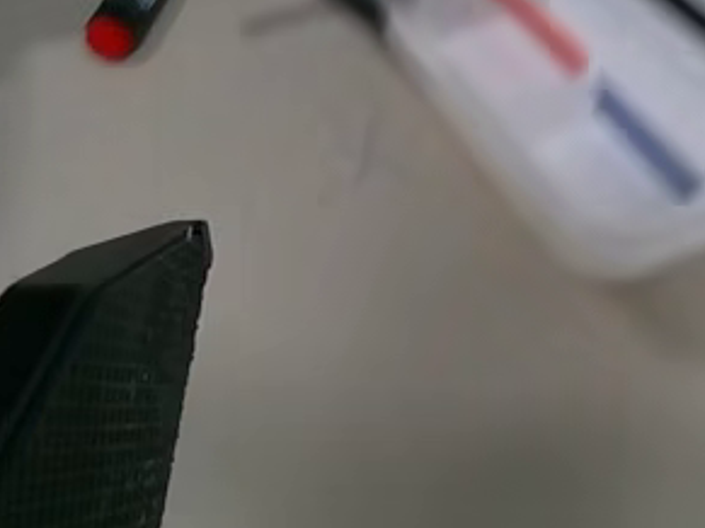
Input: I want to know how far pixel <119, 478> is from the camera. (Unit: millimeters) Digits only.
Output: 80
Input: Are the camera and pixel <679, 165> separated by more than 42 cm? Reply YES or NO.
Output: NO
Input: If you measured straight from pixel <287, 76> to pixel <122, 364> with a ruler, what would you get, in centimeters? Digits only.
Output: 27.7
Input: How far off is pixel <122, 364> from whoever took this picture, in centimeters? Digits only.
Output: 8.0
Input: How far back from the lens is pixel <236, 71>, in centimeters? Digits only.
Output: 35.2
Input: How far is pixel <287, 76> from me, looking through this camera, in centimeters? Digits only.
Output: 34.7
